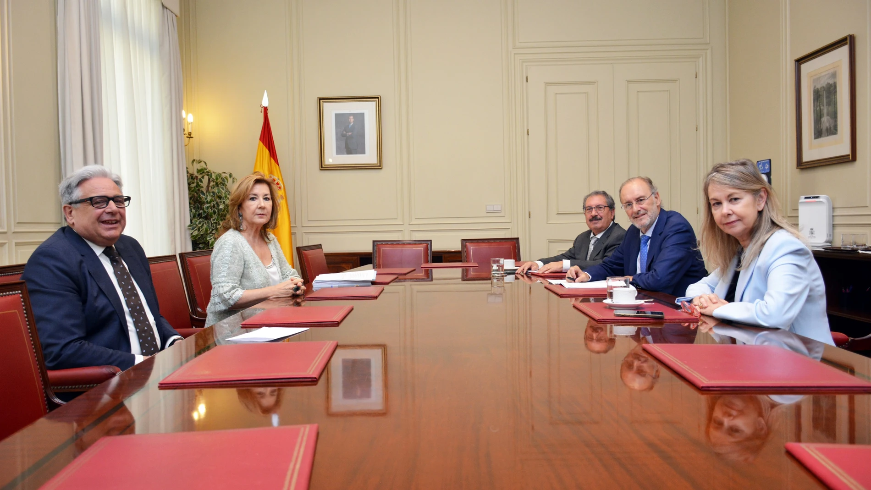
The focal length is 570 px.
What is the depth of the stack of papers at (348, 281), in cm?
284.2
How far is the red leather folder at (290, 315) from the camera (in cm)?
171.5
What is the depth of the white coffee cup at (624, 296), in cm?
181.6
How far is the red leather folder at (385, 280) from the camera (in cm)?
291.6
